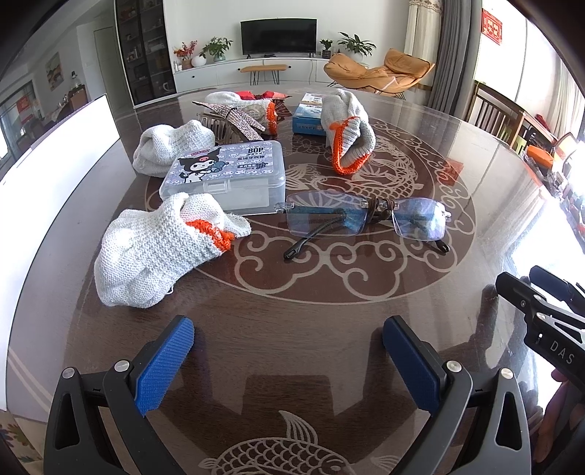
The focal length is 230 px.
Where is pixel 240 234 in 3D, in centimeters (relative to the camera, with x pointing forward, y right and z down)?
(14.0, -3.0, -1.2)

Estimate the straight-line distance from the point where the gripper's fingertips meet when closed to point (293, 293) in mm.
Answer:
14

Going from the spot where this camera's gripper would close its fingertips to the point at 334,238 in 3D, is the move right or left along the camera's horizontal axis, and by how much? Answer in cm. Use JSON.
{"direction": "right", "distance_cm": 3.2}

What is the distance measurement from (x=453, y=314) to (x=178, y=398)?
17.1 cm

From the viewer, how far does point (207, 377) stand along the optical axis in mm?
97

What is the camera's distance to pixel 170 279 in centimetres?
11.3

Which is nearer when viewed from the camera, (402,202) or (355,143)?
(402,202)

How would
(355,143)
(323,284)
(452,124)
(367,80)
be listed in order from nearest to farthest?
(323,284), (355,143), (452,124), (367,80)

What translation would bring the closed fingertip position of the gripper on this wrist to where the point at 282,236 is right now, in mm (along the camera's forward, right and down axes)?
(19, -2, -46)

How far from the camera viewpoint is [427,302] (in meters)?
0.120

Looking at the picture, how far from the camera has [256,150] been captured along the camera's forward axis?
156mm

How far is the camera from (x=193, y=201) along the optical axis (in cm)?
11.8

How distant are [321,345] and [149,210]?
174 millimetres

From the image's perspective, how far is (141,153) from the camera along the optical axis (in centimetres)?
16.2

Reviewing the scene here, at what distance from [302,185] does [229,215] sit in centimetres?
6.9

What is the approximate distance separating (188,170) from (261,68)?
2.556 metres

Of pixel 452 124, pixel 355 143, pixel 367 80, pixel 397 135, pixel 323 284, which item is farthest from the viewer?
pixel 367 80

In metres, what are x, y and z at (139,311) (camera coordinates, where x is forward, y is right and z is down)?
(0.116, -0.092, 0.036)

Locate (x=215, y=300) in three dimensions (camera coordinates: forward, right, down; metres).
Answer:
(0.123, -0.041, 0.027)

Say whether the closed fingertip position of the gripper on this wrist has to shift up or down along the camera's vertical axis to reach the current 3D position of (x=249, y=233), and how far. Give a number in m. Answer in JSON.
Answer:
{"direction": "up", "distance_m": 0.048}

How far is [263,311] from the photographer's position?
0.119 meters

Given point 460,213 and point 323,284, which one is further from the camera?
point 460,213

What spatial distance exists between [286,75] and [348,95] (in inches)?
101.46

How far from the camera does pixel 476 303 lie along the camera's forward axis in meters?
0.116

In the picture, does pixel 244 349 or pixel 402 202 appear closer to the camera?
pixel 244 349

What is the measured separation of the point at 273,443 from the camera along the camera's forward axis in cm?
7.9

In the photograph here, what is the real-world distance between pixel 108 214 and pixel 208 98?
0.586 ft
